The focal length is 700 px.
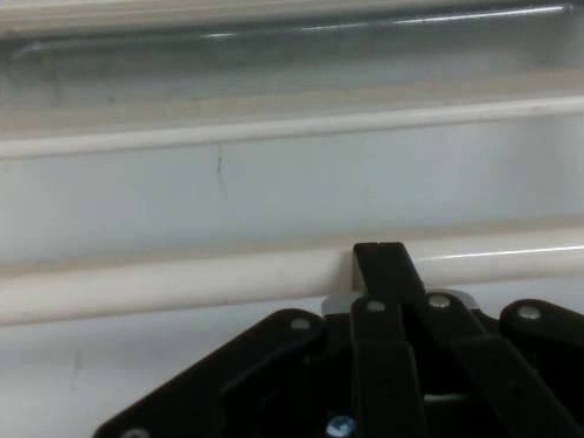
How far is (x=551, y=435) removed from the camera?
10.1 cm

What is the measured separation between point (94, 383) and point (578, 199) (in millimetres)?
289

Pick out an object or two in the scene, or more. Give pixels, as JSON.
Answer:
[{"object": "handle bar", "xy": [126, 284]}]

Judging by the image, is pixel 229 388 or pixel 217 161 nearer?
pixel 229 388

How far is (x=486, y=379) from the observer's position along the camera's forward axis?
116 mm

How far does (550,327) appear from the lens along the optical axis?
144 millimetres

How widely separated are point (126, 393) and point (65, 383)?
0.104ft

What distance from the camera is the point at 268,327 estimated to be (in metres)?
0.143

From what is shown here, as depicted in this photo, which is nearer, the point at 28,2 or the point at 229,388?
the point at 229,388

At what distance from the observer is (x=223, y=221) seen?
0.422m

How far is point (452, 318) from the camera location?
14.5 centimetres

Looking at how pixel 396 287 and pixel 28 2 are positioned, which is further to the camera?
pixel 28 2

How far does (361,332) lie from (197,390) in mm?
34

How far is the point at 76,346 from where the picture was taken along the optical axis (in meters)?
0.370

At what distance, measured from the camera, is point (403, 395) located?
112 millimetres

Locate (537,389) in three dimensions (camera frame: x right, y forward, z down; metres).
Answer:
(0.038, 0.112, 0.026)

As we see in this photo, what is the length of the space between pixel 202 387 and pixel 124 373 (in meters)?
0.255

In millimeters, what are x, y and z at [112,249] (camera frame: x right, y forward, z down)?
(-107, 417, 18)
